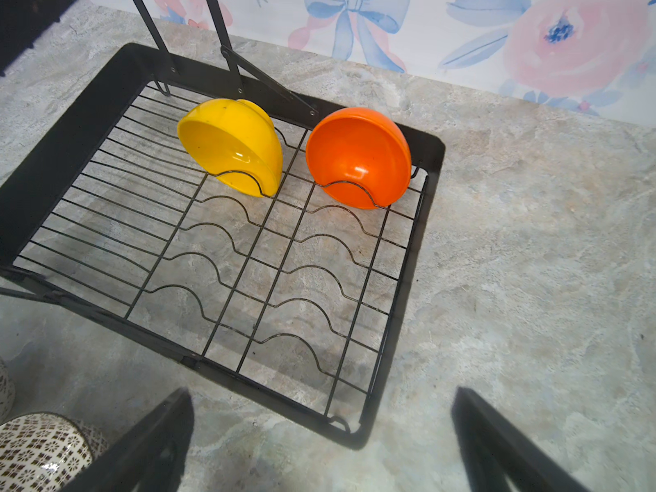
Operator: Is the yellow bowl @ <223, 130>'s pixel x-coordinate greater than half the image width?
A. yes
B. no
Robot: B
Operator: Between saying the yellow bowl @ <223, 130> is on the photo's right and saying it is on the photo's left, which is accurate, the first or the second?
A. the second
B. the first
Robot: A
